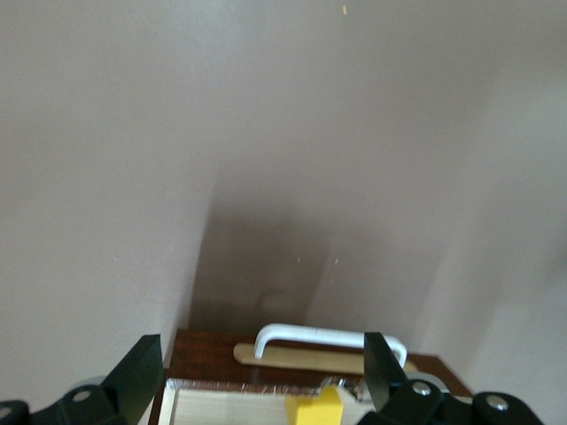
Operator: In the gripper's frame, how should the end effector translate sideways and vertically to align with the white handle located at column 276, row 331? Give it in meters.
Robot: Right by 0.004 meters and down by 0.074 meters
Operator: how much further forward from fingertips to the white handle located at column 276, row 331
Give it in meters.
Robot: About 0.162 meters
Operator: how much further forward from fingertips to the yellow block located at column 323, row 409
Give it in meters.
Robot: About 0.159 meters
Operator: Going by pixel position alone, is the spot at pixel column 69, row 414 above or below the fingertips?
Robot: Below
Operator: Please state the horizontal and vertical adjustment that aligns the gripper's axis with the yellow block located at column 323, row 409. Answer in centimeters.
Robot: Right by 5.0 centimeters and down by 15.5 centimeters
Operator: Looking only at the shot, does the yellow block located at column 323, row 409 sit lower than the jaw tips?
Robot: Yes
